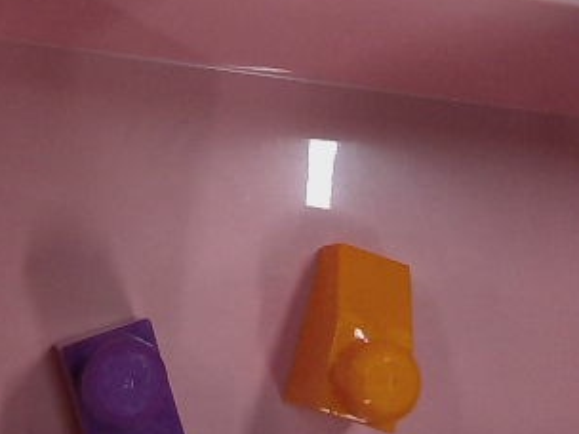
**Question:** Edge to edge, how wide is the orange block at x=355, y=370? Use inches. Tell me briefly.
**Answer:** Measured across, the orange block at x=355, y=370 comes to 1.7 inches.

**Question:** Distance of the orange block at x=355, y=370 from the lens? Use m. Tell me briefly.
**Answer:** From the viewpoint of this photo, the orange block at x=355, y=370 is 0.301 meters away.

